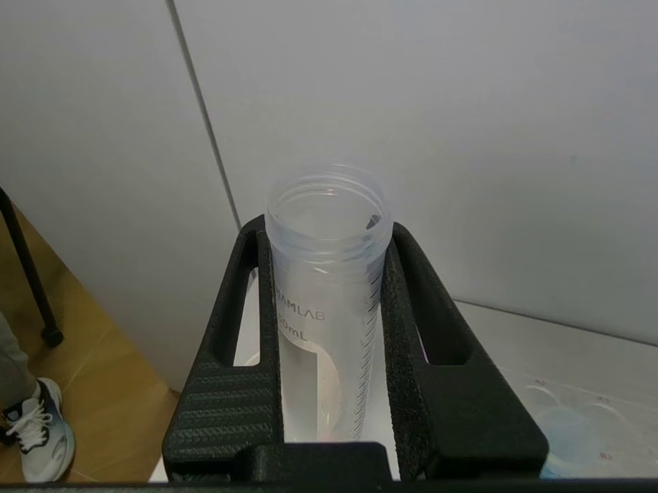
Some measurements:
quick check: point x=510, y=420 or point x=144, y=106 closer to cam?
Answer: point x=510, y=420
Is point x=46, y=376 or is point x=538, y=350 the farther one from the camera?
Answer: point x=46, y=376
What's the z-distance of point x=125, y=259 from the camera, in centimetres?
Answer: 67.8 centimeters
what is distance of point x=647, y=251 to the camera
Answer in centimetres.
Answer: 34.2 centimeters
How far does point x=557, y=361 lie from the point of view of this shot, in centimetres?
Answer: 40.5 centimeters
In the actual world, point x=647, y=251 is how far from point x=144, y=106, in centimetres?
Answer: 42.4 centimeters
